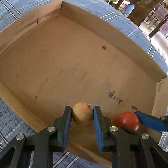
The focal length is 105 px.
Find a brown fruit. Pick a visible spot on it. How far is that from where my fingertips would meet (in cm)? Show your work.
Where the fingertips would meet: pixel (81, 109), depth ≈ 13.1 cm
Brown fruit: pixel (82, 114), depth ≈ 11.0 cm
Forward = object depth − fingertip depth = 11.0 − 13.1 = -2.1 cm
Right of the fingertips ≈ 0.1 cm
Down from the fingertips ≈ 0.0 cm
Straight-line distance = √(forward² + right² + down²) = √((-2.1)² + 0.1² + 0.0²) = 2.1 cm
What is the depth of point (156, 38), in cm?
203.4
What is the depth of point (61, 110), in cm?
13.4
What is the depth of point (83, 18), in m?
0.197
